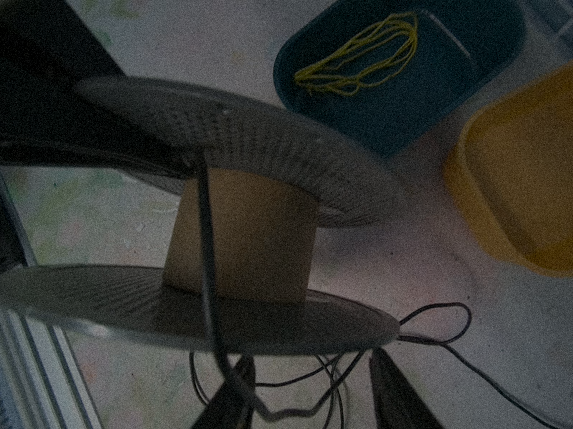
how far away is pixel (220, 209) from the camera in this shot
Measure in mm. 122 millimeters
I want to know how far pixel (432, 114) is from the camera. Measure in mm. 288 millimeters
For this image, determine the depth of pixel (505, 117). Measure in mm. 258 millimeters
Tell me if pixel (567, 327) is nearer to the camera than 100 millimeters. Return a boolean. False
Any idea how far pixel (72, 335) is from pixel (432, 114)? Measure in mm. 529 millimeters
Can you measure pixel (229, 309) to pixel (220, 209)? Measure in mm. 45 millimeters
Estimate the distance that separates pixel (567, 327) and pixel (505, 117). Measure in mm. 228 millimeters
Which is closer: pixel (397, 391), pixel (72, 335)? Pixel (397, 391)
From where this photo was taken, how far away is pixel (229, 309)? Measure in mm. 99 millimeters
